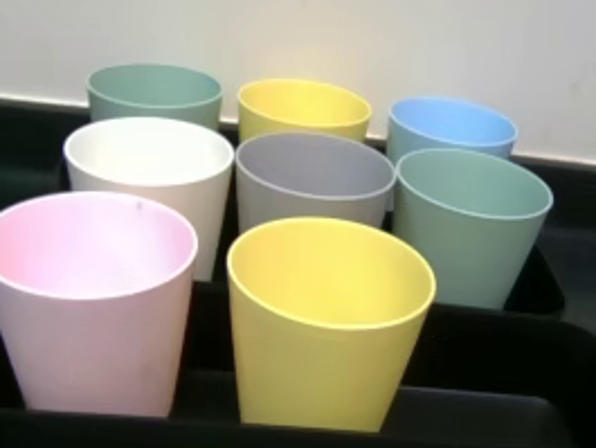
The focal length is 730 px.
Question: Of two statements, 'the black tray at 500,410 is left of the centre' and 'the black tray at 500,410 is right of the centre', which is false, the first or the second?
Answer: the first

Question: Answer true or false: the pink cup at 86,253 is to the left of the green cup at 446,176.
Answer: true

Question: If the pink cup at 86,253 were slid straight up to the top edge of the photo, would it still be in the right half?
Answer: no

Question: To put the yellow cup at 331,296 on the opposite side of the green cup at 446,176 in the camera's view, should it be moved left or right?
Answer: right

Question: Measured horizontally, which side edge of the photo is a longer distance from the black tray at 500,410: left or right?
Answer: left

